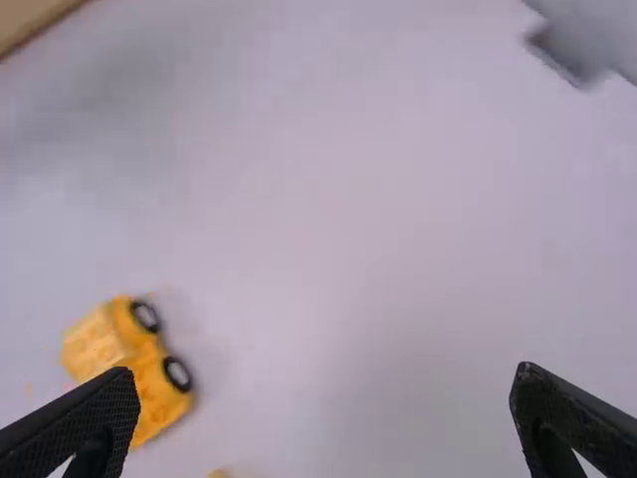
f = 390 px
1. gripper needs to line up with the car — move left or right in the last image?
left
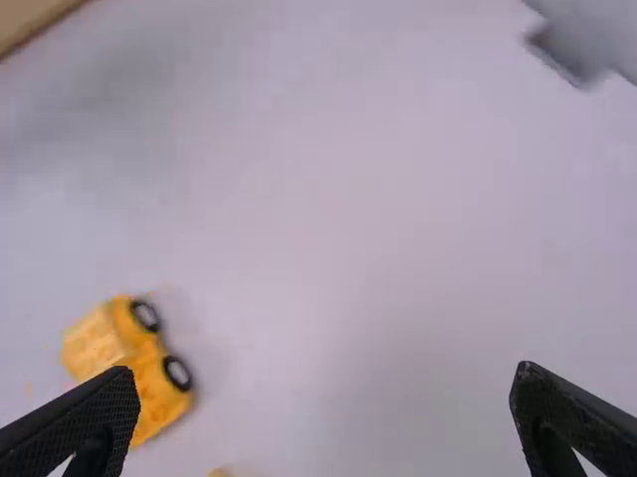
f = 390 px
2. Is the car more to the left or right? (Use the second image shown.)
left
